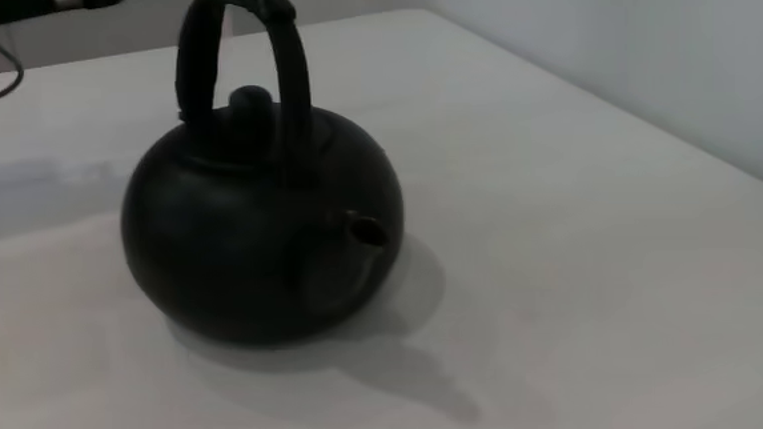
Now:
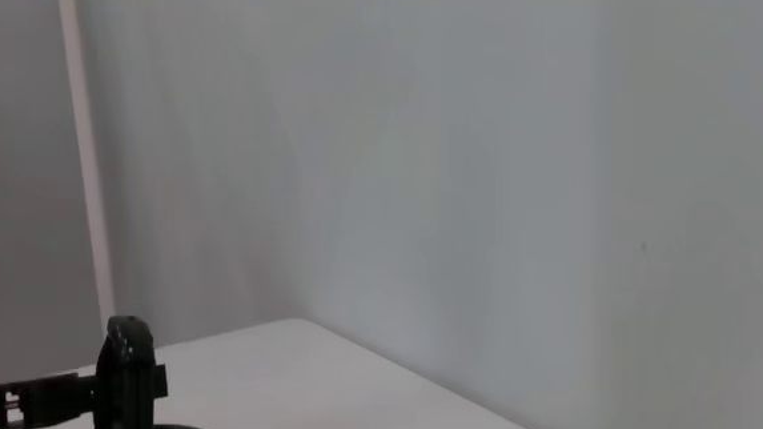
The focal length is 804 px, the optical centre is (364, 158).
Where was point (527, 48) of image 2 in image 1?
out of view
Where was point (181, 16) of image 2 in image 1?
out of view
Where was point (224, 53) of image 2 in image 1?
out of view
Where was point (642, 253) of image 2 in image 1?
out of view
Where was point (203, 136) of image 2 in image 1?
out of view
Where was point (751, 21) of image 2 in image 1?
out of view
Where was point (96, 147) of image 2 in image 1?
out of view
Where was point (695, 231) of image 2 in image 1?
out of view
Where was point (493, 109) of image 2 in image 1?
out of view
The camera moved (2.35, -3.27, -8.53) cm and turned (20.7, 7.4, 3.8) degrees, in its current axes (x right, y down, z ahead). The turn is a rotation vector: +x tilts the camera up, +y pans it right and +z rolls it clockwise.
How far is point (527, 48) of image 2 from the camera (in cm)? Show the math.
Match in image 1: out of view, so can't triangulate
Estimated depth ≈ 54.3 cm
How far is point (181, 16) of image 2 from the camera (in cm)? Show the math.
Match in image 1: out of view, so can't triangulate
Estimated depth ≈ 102.0 cm
